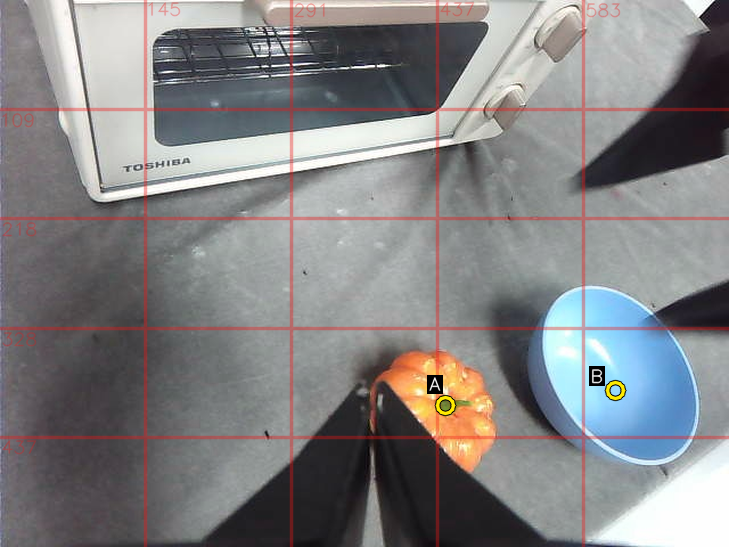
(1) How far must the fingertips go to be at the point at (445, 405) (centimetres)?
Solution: 19.6 cm
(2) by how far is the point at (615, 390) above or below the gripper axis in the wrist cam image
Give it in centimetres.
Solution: 17.3 cm down
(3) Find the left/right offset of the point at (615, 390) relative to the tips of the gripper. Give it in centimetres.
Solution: 20.4 cm right
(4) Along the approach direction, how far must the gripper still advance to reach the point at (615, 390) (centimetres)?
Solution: 26.1 cm
